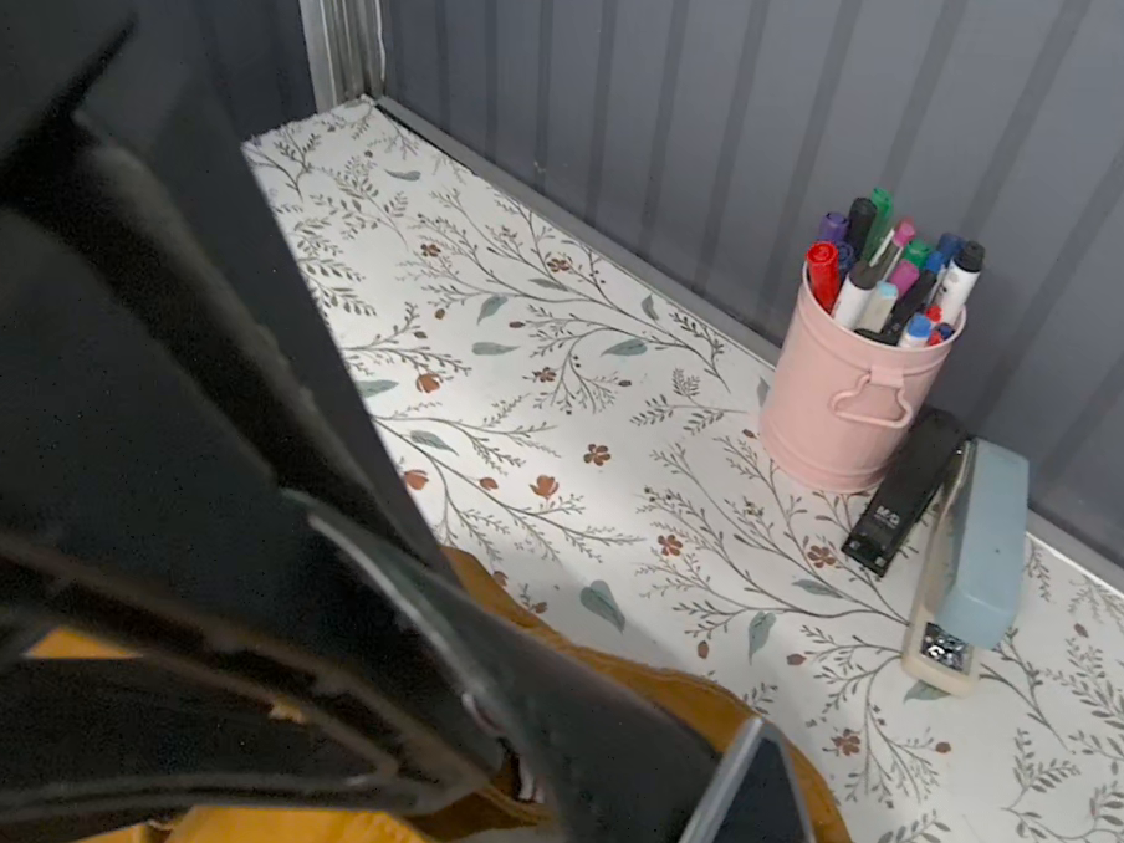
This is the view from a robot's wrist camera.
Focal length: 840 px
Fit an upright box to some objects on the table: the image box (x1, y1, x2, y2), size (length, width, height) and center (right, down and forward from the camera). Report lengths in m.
blue stapler: [903, 439, 1028, 694]; [0.131, 0.041, 0.063]; [0.228, 0.073, 0.442] m
pink metal pen cup: [760, 275, 955, 492]; [0.086, 0.028, 0.111]; [0.161, -0.004, 0.478] m

